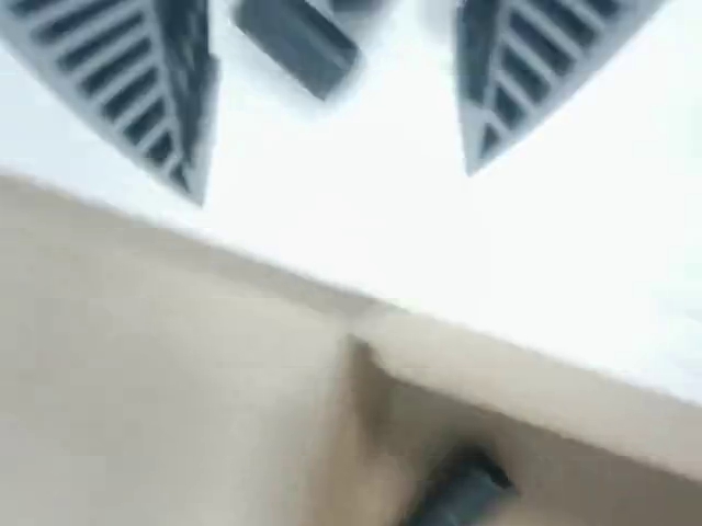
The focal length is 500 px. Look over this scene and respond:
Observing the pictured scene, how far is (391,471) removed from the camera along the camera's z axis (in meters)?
0.272

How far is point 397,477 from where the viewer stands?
271mm

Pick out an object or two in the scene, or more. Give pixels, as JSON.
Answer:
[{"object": "dark grey oblong sleeve", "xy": [296, 44]}]
